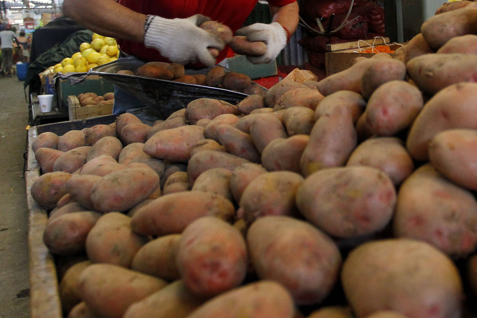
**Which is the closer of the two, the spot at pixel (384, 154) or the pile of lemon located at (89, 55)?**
Comparing how far the spot at pixel (384, 154) and the pile of lemon located at (89, 55) are from the camera, the nearer is the spot at pixel (384, 154).

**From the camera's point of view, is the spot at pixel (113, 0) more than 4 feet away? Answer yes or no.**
Yes.

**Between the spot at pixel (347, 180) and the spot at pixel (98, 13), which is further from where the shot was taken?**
In this photo, of the spot at pixel (98, 13) and the spot at pixel (347, 180), the more distant one is the spot at pixel (98, 13).

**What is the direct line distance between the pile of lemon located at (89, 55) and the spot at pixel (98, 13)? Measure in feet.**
The Euclidean distance from the pile of lemon located at (89, 55) to the spot at pixel (98, 13) measures 5.6 feet.

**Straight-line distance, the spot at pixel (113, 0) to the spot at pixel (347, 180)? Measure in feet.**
The distance separating the spot at pixel (113, 0) and the spot at pixel (347, 180) is roughly 3.8 feet.

